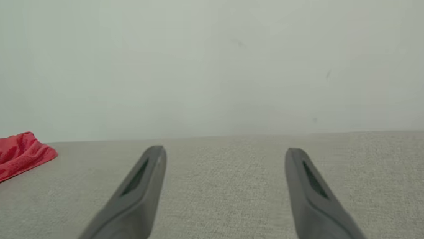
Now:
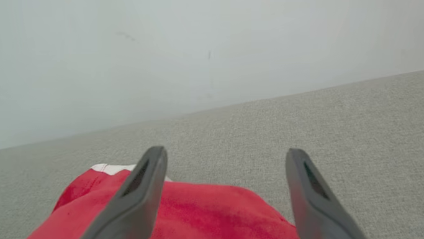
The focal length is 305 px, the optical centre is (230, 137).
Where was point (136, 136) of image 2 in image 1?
[269, 151]
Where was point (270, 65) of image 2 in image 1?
[401, 91]
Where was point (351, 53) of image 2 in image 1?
out of view
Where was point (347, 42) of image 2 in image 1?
out of view
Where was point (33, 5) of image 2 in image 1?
out of view
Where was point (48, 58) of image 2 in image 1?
[152, 53]
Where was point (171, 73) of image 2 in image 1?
[279, 85]
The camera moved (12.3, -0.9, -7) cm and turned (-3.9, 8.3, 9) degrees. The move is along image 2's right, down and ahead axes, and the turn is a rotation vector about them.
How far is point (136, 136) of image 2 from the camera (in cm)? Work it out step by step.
In image 1: (269, 151)
Lens distortion: small
With the camera's turn undone = (269, 151) rotated by (3.9, -8.3, -9) degrees = (225, 127)
Parallax in x = 225 - 136 = 89 px
Pixels from centre = 225 - 230 = -5 px
Depth = (focal length · move right - pixels from centre · move ahead) / parallax = (305 · 12.3 - (-5) · (-7)) / 89 = (3751.5 - 35) / 89 = 3716.5 / 89 = 41.8 cm
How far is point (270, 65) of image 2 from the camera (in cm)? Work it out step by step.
In image 1: (401, 91)
Lens distortion: small
With the camera's turn undone = (401, 91) rotated by (3.9, -8.3, -9) degrees = (339, 52)
Parallax in x = 339 - 270 = 69 px
Pixels from centre = 339 - 230 = 109 px
Depth = (focal length · move right - pixels from centre · move ahead) / parallax = (305 · 12.3 - 109 · (-7)) / 69 = (3751.5 - (-763)) / 69 = 4514.5 / 69 = 65.4 cm
